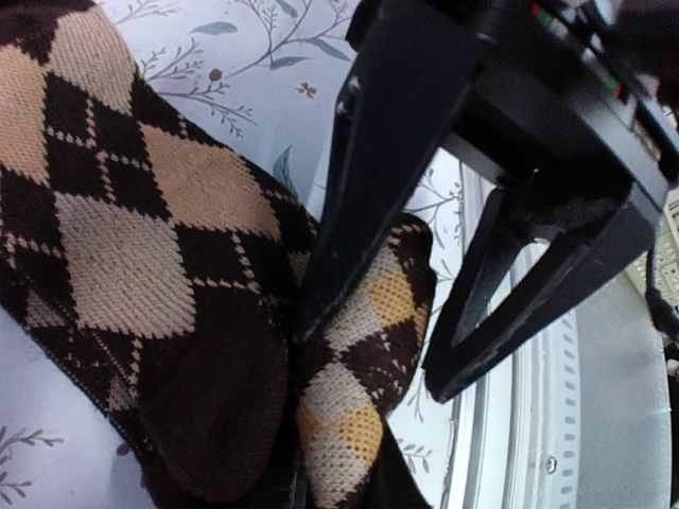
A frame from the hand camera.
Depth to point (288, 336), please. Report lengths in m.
Around 0.091 meters.
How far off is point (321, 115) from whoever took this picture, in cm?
Roughly 15.7 centimeters.
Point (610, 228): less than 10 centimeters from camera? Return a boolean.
true
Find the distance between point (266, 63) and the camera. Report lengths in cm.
15.2 centimeters.
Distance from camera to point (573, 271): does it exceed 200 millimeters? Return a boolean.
false
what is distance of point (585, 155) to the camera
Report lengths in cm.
It's roughly 7.0 centimeters from the lens.
